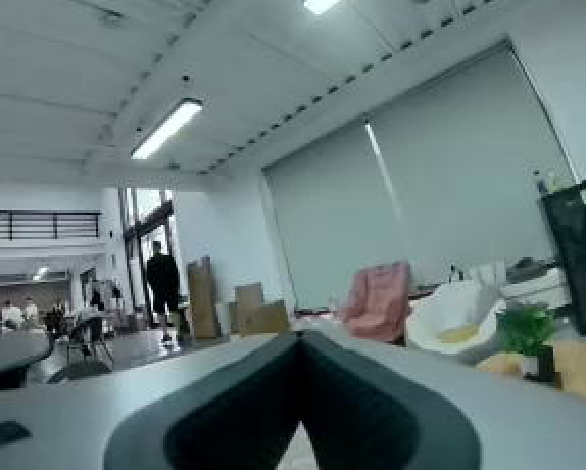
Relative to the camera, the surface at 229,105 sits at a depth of 3.05 m.
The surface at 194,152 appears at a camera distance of 3.99 m.
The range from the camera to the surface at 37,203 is 4.86 m.
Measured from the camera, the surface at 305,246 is 4.05 m away.
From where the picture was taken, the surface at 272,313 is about 3.80 m away.
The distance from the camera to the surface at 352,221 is 3.60 m.
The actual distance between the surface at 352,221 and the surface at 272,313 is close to 1.48 m.
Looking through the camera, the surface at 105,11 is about 1.48 m away.
